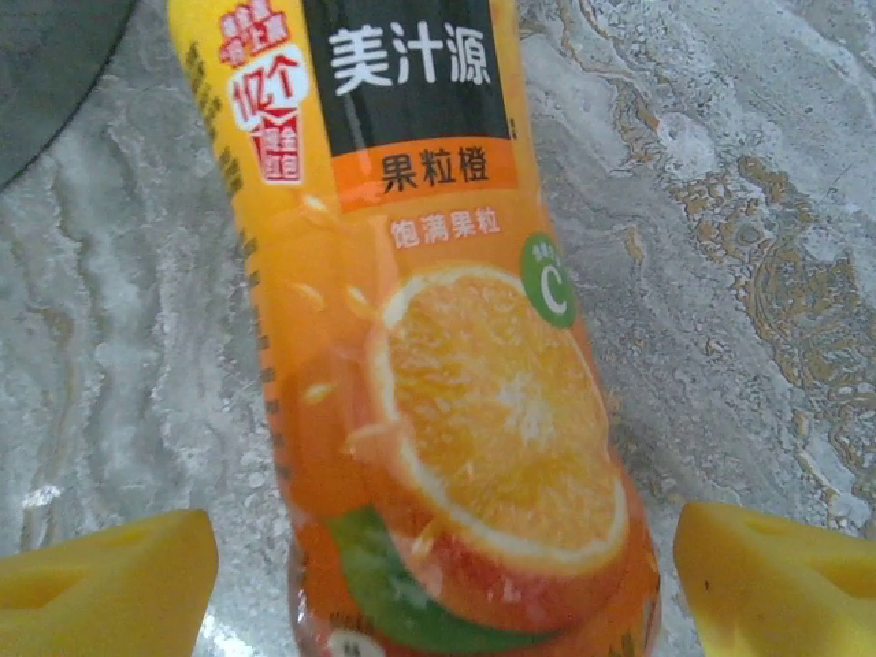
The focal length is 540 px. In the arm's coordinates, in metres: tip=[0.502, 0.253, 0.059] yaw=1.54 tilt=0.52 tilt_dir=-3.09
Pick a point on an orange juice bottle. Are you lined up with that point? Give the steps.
Orange juice bottle: at (438, 344)
Going straight down, the gripper lands at: (445, 531)
Gap right in the picture ≈ 0.000 m
Gap up in the picture ≈ 0.031 m
Picture right, in the arm's axes = (cos(yaw), sin(yaw)) = (cos(1.54), sin(1.54)) = (0.031, 1.000)
Picture up, in the arm's axes = (-sin(yaw), cos(yaw)) = (-1.000, 0.031)
Move = gap right × picture right + gap up × picture up = 0.000 × (0.031, 1.000) + 0.031 × (-1.000, 0.031) = (-0.031, 0.001) m
Target = tip + move = (0.502, 0.253) + (-0.031, 0.001) = (0.471, 0.254) m
Length of the move = √((-0.031)² + 0.001²) = 0.031 m
Lined up (within 0.02 m)? 0.031 ≥ 0.02, so no
